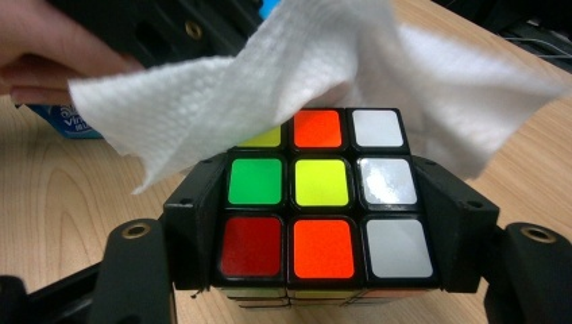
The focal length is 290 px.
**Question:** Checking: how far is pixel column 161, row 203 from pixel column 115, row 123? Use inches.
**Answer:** 4.2 in

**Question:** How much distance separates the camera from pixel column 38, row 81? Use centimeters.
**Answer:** 11.7 cm

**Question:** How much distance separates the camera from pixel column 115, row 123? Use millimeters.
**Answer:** 94 mm

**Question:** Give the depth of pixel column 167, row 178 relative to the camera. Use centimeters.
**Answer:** 20.3 cm

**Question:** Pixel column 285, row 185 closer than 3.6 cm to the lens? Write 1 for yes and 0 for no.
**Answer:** 0

